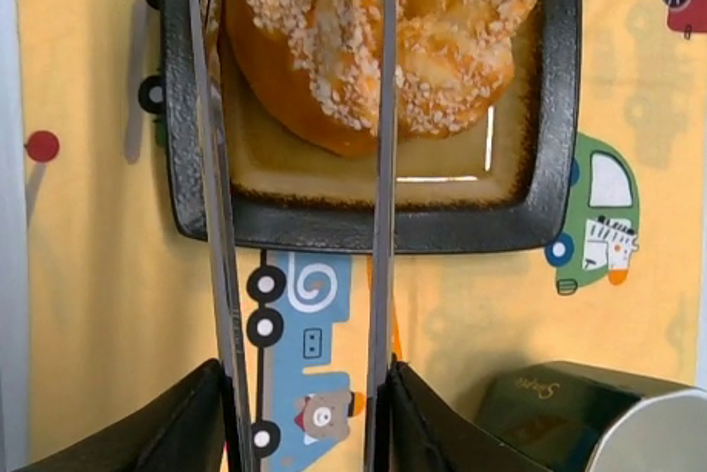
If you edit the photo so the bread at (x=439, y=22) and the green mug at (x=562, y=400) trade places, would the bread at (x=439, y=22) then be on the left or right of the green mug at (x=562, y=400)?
right

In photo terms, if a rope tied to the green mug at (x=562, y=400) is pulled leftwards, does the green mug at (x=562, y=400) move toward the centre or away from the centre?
toward the centre

